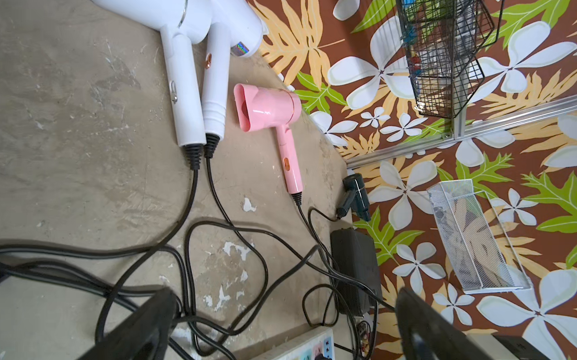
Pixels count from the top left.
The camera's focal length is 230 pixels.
Work out how far pixel (x=190, y=243) is from pixel (x=79, y=61).
(a) 0.45 metres
(b) 0.20 metres
(c) 0.30 metres
(d) 0.13 metres
Answer:
(b)
am i right that pixel (x=126, y=225) is further from camera than pixel (x=190, y=243)
(a) No
(b) Yes
Answer:
(a)
Give me the direct distance from pixel (x=281, y=275) to pixel (x=269, y=353).
(a) 0.11 metres
(b) 0.34 metres
(c) 0.19 metres
Answer:
(a)
depth of pixel (x=281, y=275)
(a) 0.78 metres
(b) 0.40 metres
Answer:
(b)
